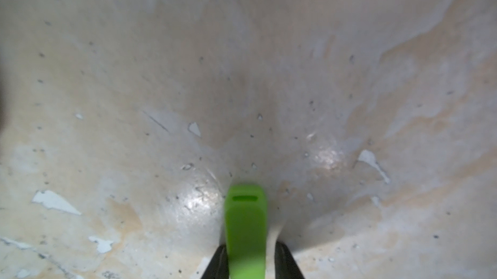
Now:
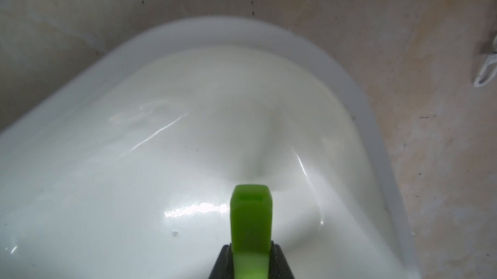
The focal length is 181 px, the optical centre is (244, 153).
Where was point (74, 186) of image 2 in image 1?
out of view
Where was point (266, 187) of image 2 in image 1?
moved
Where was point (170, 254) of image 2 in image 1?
out of view
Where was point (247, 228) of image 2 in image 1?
moved
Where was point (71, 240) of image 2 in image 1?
out of view
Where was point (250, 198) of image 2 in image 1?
moved
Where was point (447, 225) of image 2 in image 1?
out of view
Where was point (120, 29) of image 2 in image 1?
out of view
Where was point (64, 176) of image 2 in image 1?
out of view
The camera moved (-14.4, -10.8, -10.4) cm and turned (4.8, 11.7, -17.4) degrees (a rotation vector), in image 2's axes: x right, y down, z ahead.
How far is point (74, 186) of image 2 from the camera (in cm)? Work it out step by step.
In image 1: out of view, so can't triangulate
Depth ≈ 11.6 cm
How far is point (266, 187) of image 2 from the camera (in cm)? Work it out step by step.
In image 1: it moved, so can't triangulate
Depth ≈ 8.1 cm
